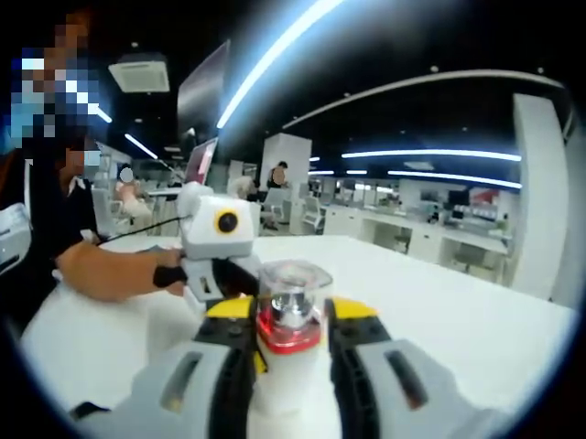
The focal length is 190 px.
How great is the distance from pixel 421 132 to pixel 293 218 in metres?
3.47

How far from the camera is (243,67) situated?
2.06m

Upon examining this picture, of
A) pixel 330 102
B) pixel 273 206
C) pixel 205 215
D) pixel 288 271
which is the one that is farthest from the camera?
pixel 273 206

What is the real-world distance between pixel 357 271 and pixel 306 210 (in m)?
3.38

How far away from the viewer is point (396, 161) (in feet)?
15.78

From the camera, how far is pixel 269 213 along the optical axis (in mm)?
3801

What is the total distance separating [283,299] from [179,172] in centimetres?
573.9

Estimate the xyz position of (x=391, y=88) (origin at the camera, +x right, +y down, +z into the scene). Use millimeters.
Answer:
(1477, -1914, 2114)

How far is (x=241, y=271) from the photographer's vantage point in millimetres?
200

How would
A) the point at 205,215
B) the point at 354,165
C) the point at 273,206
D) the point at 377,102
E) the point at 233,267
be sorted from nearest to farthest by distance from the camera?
the point at 205,215 → the point at 233,267 → the point at 377,102 → the point at 273,206 → the point at 354,165

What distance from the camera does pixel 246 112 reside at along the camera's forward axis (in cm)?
394.4

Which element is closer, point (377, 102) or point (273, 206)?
point (377, 102)

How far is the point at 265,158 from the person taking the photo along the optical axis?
517.0cm

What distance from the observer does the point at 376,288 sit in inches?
17.14

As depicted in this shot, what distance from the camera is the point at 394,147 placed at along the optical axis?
440.9 centimetres

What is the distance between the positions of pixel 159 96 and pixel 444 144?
606.4 centimetres

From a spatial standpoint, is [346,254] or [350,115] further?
[350,115]

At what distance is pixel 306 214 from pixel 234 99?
2.65 meters

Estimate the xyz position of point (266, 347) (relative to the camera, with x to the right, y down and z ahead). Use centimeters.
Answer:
(-1.5, 7.6, 9.0)

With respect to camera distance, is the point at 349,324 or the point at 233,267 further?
the point at 233,267

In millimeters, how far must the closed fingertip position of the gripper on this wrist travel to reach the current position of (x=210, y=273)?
107

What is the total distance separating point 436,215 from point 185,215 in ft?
16.89

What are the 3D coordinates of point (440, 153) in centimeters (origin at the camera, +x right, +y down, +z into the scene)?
(357.2, -151.6, 341.7)

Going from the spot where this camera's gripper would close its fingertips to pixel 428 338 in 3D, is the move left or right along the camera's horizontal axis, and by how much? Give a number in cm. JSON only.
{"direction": "right", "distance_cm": 22.8}

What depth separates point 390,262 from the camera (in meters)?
0.65

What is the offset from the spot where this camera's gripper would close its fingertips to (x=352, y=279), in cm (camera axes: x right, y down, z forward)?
(15.5, 11.9, 36.2)

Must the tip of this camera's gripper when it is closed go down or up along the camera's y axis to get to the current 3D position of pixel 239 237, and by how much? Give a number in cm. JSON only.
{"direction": "up", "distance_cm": 3.2}
